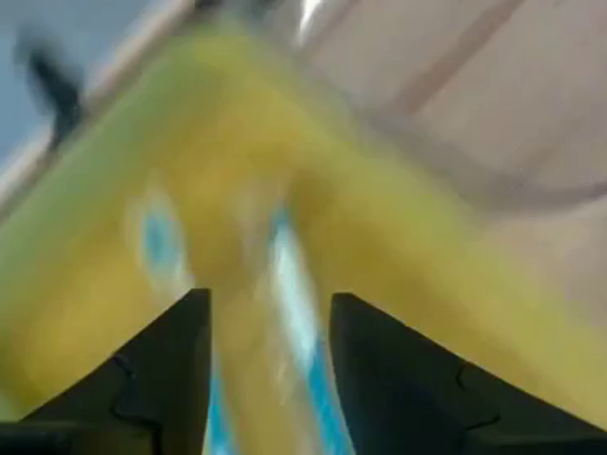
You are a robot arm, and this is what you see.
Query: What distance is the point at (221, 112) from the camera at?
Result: 10.3 inches
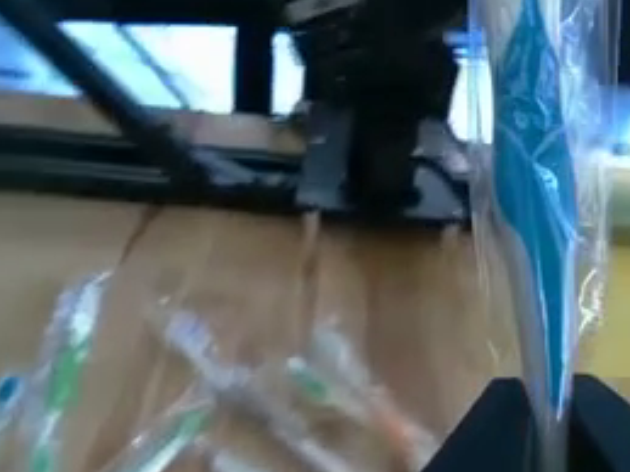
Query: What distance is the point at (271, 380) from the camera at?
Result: 17.6 inches
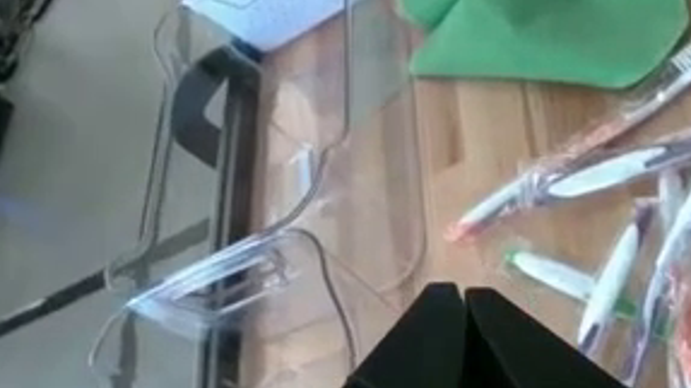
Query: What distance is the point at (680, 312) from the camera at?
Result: 13.2 inches
